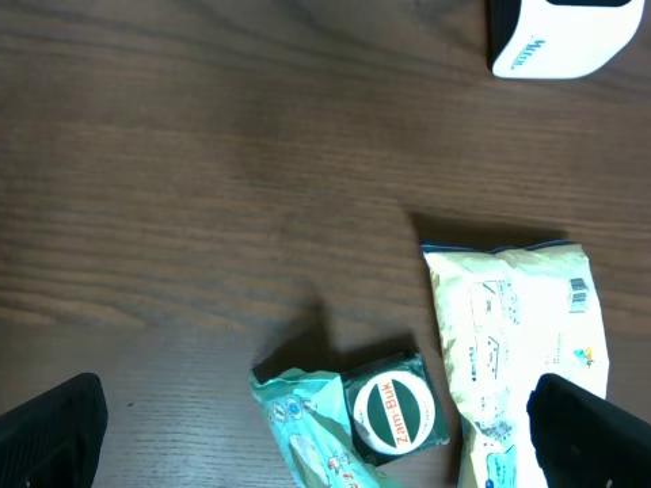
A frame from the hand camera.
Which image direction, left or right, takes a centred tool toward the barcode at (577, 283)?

right

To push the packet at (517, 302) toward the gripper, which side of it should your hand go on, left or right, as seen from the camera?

right

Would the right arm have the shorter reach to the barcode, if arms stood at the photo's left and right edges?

yes

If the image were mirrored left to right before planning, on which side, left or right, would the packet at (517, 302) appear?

left

